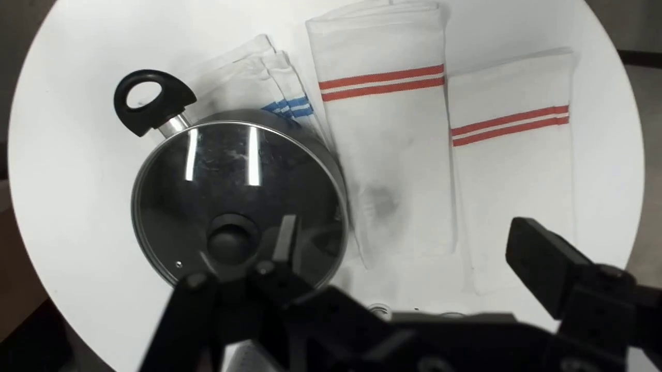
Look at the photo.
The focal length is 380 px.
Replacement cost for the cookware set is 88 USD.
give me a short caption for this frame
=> A robot gripper hovers over a round white table holding a lidded pot and folded striped towels.
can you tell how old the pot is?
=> No, I can't tell the pot's age from the photo.
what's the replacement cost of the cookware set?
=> 88 USD
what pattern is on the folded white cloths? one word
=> Stripes
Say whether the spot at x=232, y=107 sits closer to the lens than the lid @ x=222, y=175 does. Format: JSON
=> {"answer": false}
